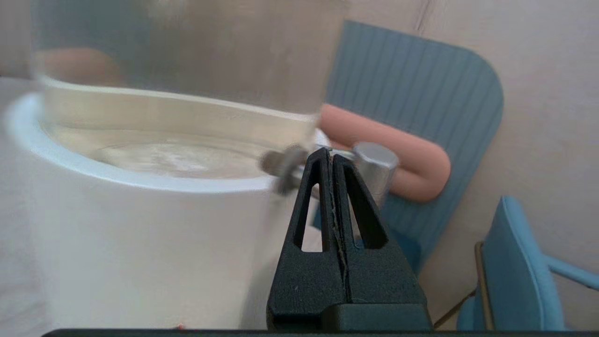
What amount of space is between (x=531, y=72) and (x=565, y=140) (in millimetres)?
222

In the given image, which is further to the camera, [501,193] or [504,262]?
[501,193]

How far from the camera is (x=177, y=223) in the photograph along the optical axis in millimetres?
174

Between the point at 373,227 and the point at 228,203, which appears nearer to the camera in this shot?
the point at 373,227

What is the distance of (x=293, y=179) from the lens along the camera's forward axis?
20.6 cm

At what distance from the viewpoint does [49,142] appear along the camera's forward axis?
0.586ft

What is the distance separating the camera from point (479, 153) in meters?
1.00

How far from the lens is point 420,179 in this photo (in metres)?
1.04

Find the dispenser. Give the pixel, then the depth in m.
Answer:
[140,225], 0.172 m

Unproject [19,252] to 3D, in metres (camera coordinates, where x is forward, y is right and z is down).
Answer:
(0.393, -0.361, 0.104)

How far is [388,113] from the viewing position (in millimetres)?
1098

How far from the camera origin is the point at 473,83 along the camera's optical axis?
0.96 m

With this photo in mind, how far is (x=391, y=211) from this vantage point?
47.32 inches

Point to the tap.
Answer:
[375, 165]

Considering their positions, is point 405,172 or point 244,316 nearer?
point 244,316

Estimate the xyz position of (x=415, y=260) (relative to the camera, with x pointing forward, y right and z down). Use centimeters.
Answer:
(113.7, 43.4, 33.2)

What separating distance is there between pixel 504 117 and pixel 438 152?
0.706 ft

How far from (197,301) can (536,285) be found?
2.073ft

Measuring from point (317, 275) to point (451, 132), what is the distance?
1085 millimetres
